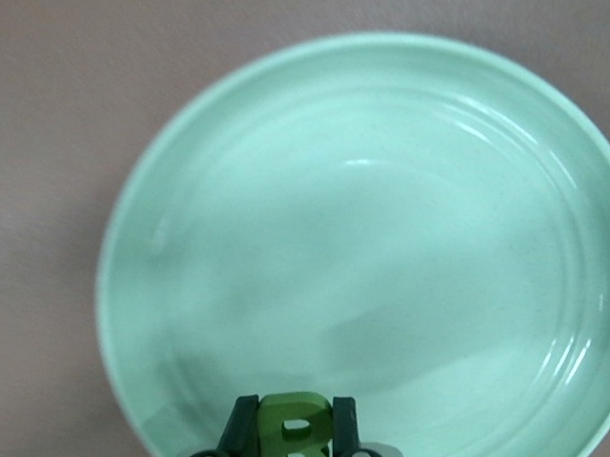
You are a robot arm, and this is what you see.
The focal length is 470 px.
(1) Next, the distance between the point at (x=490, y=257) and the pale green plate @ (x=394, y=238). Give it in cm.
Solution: 3.8 centimetres.
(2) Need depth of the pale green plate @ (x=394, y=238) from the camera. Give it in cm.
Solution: 18.0 centimetres.
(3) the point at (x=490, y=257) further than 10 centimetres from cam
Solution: Yes.
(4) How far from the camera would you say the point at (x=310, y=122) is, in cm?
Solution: 17.0 centimetres.
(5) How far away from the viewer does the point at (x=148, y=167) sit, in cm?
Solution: 15.5 centimetres.
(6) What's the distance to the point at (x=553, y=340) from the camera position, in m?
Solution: 0.182 metres.
